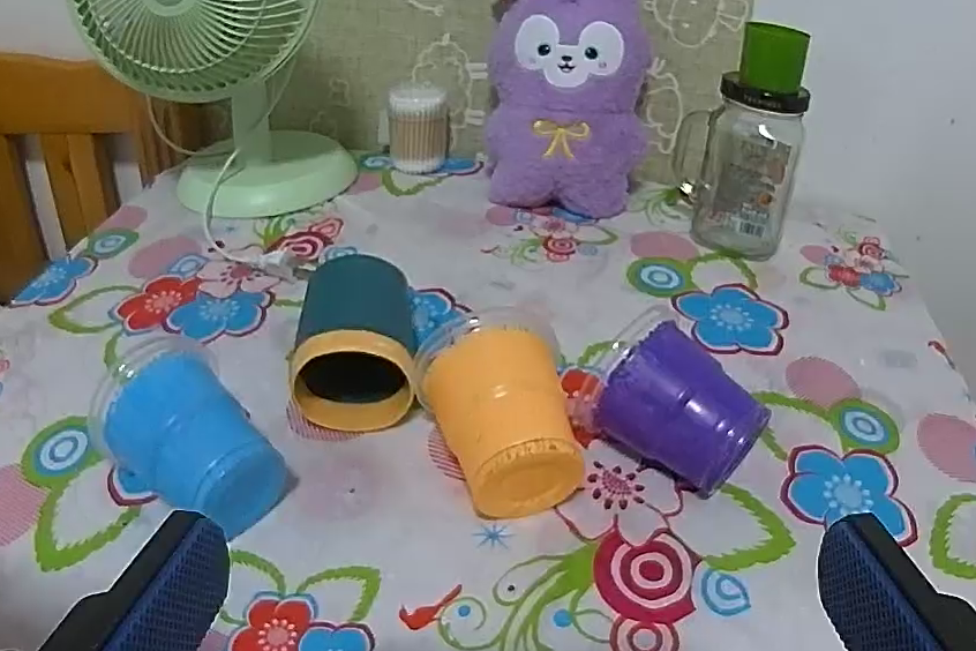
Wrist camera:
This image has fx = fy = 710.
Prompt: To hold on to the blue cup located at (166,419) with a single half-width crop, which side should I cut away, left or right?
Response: right

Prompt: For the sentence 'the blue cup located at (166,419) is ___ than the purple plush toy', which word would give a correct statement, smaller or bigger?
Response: smaller

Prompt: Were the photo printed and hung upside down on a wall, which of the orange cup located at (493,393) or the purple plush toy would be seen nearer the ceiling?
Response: the orange cup

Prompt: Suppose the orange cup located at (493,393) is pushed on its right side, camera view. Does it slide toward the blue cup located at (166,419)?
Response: yes

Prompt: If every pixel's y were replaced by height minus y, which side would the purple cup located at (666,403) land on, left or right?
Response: right

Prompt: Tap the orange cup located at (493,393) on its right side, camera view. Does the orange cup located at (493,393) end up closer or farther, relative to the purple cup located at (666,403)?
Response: farther

